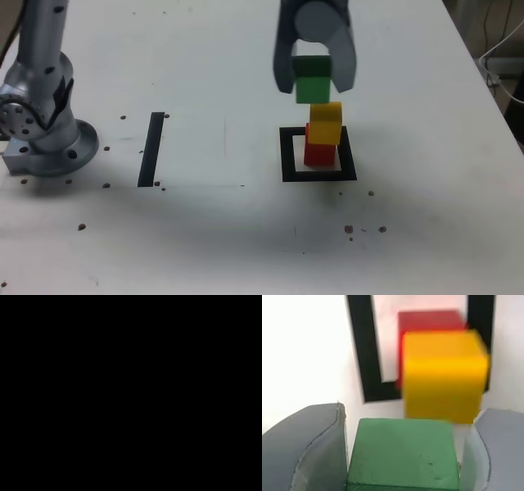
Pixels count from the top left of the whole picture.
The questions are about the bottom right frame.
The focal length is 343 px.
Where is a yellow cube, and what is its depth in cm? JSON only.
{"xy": [443, 374], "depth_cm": 17.1}
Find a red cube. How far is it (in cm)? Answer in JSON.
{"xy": [427, 321], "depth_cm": 21.2}
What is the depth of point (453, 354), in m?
0.173
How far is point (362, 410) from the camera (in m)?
0.285
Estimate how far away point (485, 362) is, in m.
0.167
